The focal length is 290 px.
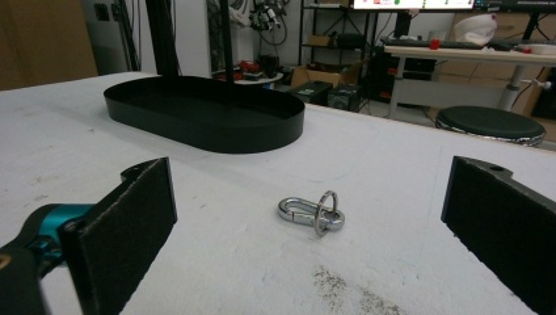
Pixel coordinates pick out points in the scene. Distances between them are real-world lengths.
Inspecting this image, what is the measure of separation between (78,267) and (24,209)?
212 mm

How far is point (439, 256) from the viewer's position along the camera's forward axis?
0.173 metres

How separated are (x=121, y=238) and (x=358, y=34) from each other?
3133 mm

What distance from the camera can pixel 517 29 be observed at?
1.617 metres

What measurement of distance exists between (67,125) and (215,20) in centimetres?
270.6

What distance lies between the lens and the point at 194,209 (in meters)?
0.210

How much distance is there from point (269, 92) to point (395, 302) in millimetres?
320

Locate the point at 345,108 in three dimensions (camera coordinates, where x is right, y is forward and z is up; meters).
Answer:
(0.417, 1.761, 0.301)

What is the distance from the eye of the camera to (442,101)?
5.478 ft

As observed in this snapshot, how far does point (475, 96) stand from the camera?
1.579 m

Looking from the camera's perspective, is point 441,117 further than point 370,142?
Yes

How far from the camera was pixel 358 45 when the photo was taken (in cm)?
282.3

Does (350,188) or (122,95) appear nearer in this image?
(350,188)

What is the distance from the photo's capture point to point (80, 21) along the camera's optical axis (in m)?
1.510

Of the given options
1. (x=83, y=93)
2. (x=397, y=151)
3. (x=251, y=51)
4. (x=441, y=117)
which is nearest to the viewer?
(x=397, y=151)

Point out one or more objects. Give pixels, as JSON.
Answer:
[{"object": "ring", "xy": [312, 211]}]

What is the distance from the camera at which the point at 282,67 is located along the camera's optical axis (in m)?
3.359

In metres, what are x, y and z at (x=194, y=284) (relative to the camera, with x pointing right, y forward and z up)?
(-0.045, 0.153, -0.068)
